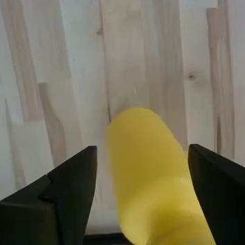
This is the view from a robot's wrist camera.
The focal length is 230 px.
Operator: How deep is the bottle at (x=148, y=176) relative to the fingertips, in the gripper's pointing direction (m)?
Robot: approx. 0.037 meters
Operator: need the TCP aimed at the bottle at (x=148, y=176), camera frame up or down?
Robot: down
